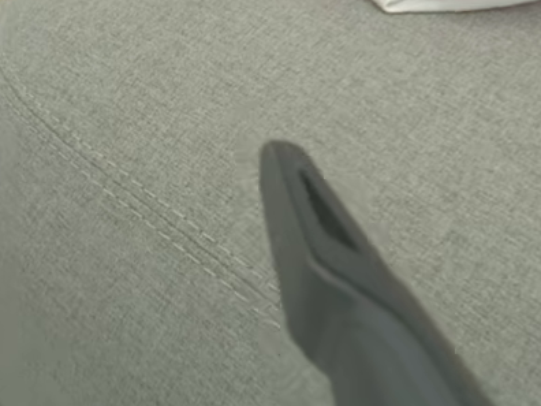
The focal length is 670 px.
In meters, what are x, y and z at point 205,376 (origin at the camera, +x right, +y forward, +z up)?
(-0.021, 0.220, -0.055)

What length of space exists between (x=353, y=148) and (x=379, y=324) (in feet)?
0.512

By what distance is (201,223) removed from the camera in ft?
0.707

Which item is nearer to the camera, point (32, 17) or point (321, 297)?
point (321, 297)

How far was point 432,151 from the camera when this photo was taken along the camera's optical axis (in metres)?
0.234

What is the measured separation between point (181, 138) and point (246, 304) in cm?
5.9

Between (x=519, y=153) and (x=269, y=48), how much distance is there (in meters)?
0.090

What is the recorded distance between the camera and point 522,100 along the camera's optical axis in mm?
252

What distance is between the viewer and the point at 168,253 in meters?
0.216

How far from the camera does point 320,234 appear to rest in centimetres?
8.8

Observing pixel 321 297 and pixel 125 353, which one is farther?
pixel 125 353

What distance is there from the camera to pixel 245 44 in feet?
0.830

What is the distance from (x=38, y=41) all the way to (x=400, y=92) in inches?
5.45

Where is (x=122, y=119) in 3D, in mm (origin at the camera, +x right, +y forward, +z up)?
(-51, 230, 29)

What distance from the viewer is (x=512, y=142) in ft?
0.789

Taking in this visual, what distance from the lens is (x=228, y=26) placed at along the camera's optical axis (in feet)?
0.846

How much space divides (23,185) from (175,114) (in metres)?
0.064

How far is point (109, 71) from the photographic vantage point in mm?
240

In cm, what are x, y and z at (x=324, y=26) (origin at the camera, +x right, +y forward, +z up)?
(2.1, 26.3, 6.8)

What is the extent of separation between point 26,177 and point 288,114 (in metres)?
0.098
